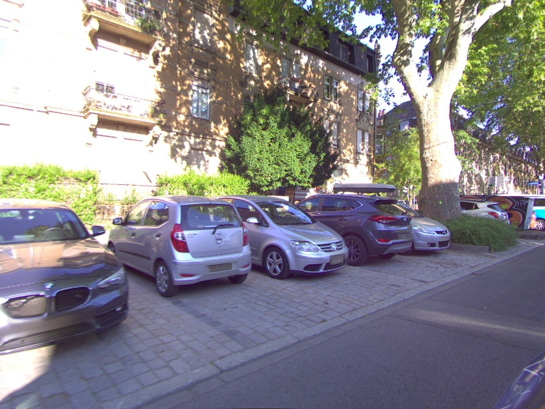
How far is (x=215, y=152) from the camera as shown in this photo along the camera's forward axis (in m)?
19.4

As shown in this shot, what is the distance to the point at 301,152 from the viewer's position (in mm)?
17601

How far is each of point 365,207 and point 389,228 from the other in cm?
73

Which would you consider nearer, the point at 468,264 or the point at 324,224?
the point at 324,224

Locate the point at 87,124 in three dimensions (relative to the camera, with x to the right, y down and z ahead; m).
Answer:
(-7.90, -3.25, 14.12)

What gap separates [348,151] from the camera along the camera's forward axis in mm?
28327

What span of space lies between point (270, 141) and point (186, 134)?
4618 millimetres

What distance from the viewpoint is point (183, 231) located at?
5141 mm

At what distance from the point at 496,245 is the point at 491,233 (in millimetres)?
385

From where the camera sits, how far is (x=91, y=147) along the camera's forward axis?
14620 millimetres

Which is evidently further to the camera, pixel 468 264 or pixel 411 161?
pixel 411 161

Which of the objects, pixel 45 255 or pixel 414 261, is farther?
pixel 414 261

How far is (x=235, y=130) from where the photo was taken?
20361 mm

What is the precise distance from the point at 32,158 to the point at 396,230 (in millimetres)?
13959

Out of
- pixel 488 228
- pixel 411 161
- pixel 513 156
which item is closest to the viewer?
pixel 488 228

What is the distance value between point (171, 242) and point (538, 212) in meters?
22.3

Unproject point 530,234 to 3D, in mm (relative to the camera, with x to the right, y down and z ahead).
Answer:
(11218, 1249, 15060)

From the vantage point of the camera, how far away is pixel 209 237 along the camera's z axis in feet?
17.4

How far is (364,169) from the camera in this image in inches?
1187

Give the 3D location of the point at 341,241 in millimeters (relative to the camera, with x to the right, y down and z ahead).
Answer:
(1364, 703, 6797)

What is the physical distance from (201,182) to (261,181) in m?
3.54

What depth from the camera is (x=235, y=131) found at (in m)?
20.3

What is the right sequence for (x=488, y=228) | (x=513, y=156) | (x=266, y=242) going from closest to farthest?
(x=266, y=242)
(x=488, y=228)
(x=513, y=156)
